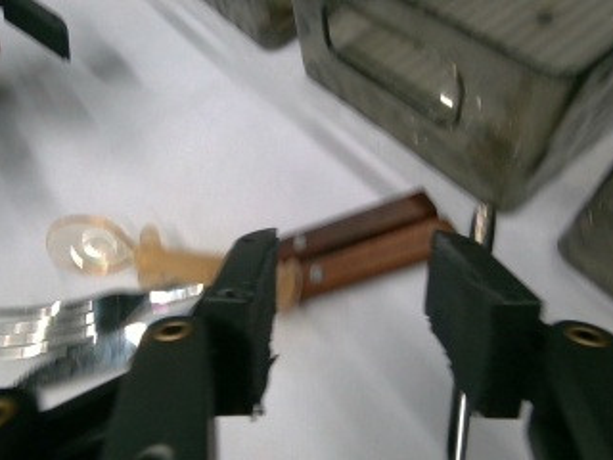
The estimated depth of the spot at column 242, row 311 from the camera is 7 cm.
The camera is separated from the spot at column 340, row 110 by 23 cm.
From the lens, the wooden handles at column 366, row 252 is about 17 cm away.
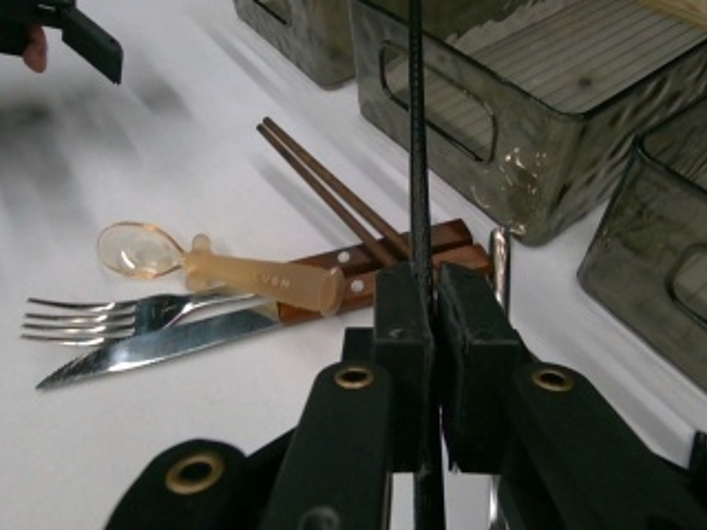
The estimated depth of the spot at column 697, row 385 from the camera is 18 cm.
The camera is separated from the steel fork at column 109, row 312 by 23 cm.
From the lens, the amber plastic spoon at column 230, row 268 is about 22 cm away.
